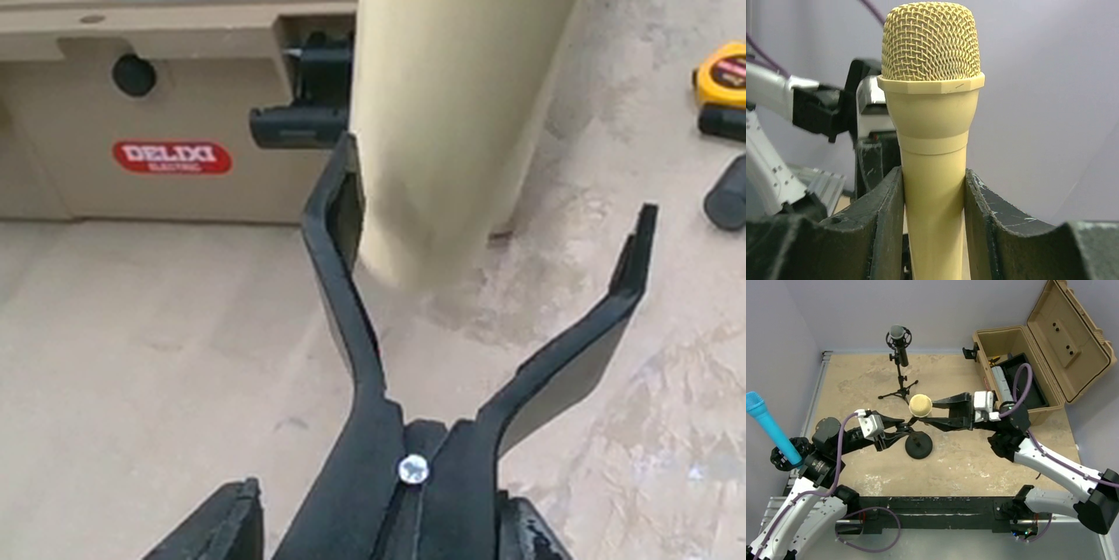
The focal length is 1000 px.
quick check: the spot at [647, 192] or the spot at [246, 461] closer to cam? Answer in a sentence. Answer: Of the spot at [647, 192] and the spot at [246, 461], the camera is closer to the spot at [246, 461].
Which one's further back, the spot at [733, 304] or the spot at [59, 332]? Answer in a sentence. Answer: As for the spot at [733, 304] and the spot at [59, 332], the farther away is the spot at [59, 332].
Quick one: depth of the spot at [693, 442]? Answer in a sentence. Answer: The picture puts the spot at [693, 442] at a depth of 0.48 meters.
